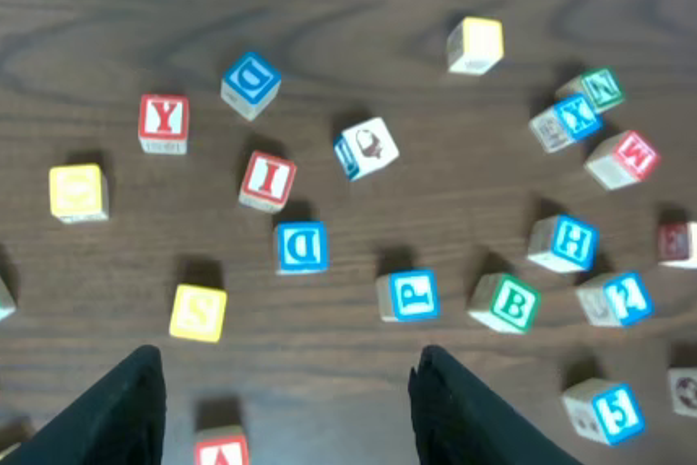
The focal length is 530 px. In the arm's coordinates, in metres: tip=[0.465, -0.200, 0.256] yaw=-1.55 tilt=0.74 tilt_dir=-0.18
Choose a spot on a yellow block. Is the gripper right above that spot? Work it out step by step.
Yellow block: pixel (200, 304)
Spot straight below the gripper: (214, 344)
Gap right in the picture: about -0.010 m
Gap up in the picture: about 0.022 m
Picture right, in the arm's axes = (cos(yaw), sin(yaw)) = (cos(-1.55), sin(-1.55)) = (0.021, -1.000)
Picture up, in the arm's axes = (-sin(yaw), cos(yaw)) = (1.000, 0.021)
Move = gap right * picture right + gap up * picture up = -0.010 * (0.021, -1.000) + 0.022 * (1.000, 0.021) = (0.022, 0.010) m
New position = tip + move = (0.465, -0.200) + (0.022, 0.010) = (0.487, -0.190) m
Distance to move = sqrt(0.022^2 + 0.010^2) = 0.024 m
Lined up (within 0.02 m)? 0.024 >= 0.02, so no
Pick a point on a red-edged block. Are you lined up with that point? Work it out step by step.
Red-edged block: pixel (163, 108)
Spot straight below the gripper: (214, 344)
Gap right in the picture: about -0.039 m
Gap up in the picture: about 0.146 m
Picture right, in the arm's axes = (cos(yaw), sin(yaw)) = (cos(-1.55), sin(-1.55)) = (0.021, -1.000)
Picture up, in the arm's axes = (-sin(yaw), cos(yaw)) = (1.000, 0.021)
Move = gap right * picture right + gap up * picture up = -0.039 * (0.021, -1.000) + 0.146 * (1.000, 0.021) = (0.145, 0.042) m
New position = tip + move = (0.465, -0.200) + (0.145, 0.042) = (0.610, -0.158) m
Distance to move = sqrt(0.145^2 + 0.042^2) = 0.151 m
Lined up (within 0.02 m)? 0.151 >= 0.02, so no
